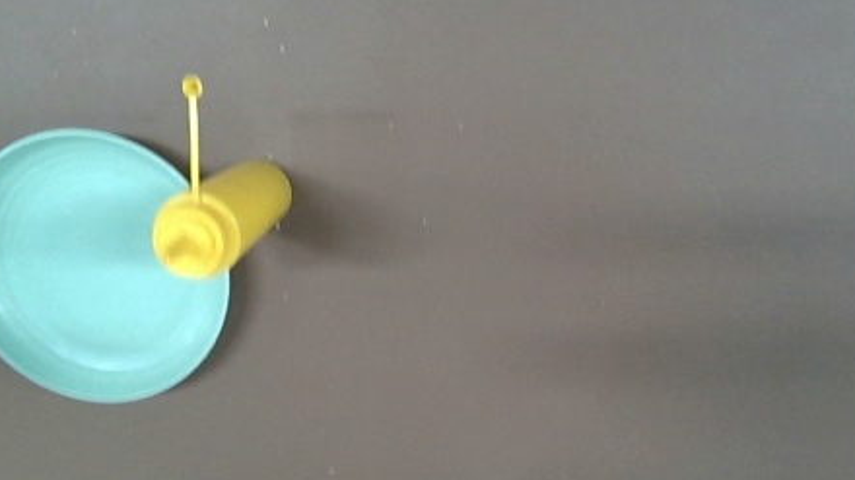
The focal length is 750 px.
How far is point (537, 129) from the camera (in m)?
0.507
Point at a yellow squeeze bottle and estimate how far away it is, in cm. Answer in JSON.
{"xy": [212, 222], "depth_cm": 38.6}
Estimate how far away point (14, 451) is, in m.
0.597
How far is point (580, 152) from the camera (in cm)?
50.9
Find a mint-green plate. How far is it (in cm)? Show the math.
Pixel: (70, 294)
Opposite edges: (27, 137), (144, 397)
Size in pixels = sqrt((144 - 27)^2 + (397 - 137)^2) = 285 px
Actual size ≈ 19.7 cm
Depth = focal length * actual size / size in pixels = 750 * 19.7 / 285 = 51.8 cm
